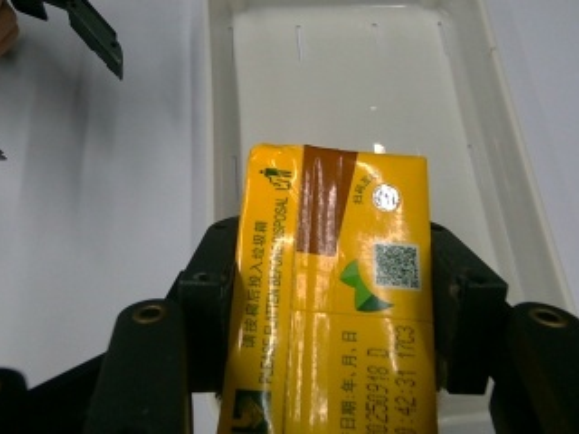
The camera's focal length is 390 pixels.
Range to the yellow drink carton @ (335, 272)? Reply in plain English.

The depth is 0.084m.

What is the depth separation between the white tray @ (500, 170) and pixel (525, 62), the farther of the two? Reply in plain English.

Around 0.052m deeper.

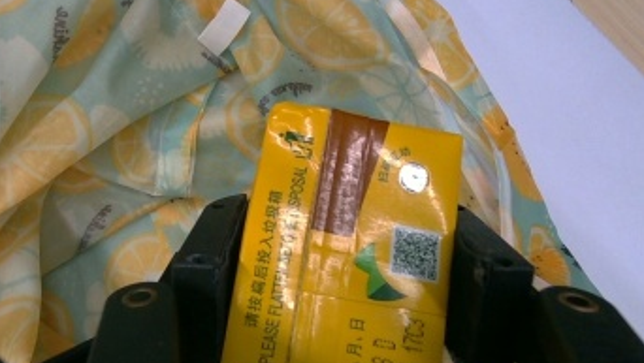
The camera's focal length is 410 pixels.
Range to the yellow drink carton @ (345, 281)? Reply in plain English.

The depth is 0.080m.

